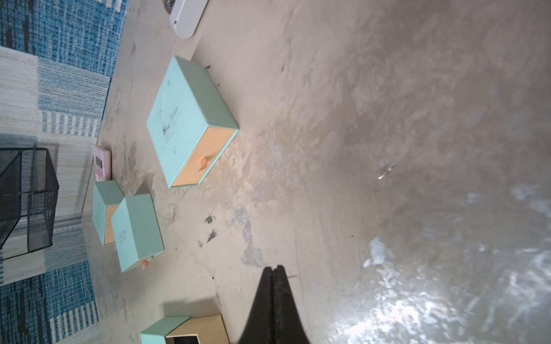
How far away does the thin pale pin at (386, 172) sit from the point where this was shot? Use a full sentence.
In this image, the depth of the thin pale pin at (386, 172) is roughly 12.0 cm.
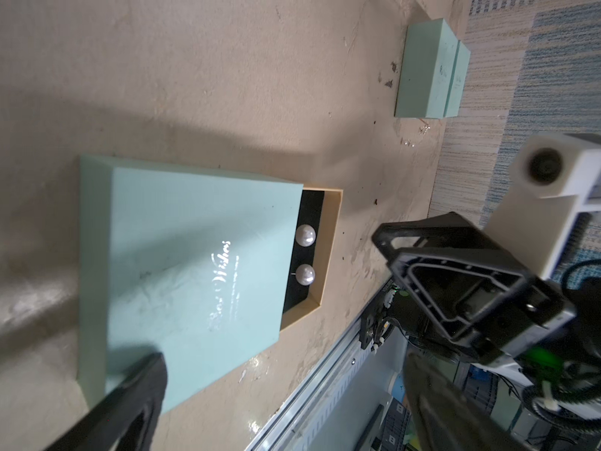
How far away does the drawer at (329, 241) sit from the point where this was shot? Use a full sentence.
In this image, the depth of the drawer at (329, 241) is roughly 19.8 cm.
